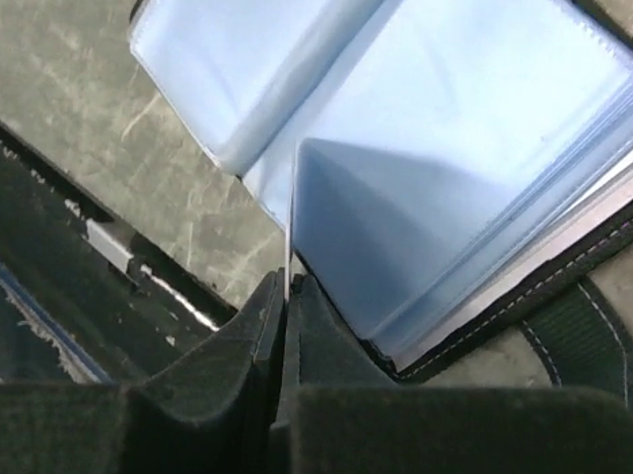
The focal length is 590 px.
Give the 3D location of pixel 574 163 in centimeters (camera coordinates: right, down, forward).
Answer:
(5.5, -1.6, 12.5)

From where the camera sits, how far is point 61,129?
24.7 cm

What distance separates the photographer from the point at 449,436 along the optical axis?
32 mm

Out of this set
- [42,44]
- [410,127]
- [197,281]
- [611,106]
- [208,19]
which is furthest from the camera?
[42,44]

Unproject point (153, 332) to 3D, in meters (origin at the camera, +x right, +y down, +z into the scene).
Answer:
(-0.064, 0.037, 0.232)

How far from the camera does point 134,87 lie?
0.708 feet

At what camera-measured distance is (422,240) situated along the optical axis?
5.91 inches

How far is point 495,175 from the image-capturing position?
135mm

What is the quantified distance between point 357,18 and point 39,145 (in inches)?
6.84

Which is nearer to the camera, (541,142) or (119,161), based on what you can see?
(541,142)

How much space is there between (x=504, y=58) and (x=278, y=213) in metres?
0.079

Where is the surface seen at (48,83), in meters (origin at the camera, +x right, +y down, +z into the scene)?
(-0.115, -0.066, 0.247)

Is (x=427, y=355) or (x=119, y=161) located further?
(x=119, y=161)

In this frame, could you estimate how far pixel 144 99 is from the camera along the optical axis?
214 mm

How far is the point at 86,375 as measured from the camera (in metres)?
0.259

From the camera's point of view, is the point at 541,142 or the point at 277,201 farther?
the point at 277,201

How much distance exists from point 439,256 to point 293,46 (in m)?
0.068

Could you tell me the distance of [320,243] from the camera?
0.554 ft

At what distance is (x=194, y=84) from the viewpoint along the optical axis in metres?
0.180

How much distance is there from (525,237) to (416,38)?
5.4cm

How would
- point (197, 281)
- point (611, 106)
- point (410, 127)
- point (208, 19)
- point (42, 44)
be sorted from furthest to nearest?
point (42, 44)
point (197, 281)
point (208, 19)
point (410, 127)
point (611, 106)

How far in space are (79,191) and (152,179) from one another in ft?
0.184

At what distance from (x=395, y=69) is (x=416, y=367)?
80 millimetres
